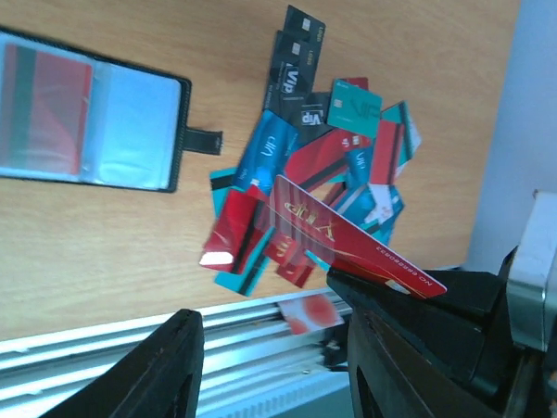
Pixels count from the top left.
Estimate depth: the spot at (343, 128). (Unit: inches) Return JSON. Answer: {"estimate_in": 17.2}
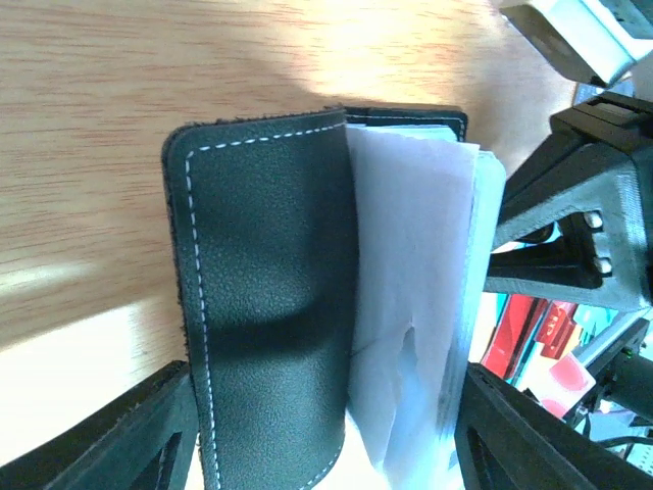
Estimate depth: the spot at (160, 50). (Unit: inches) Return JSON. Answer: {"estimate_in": 3.8}
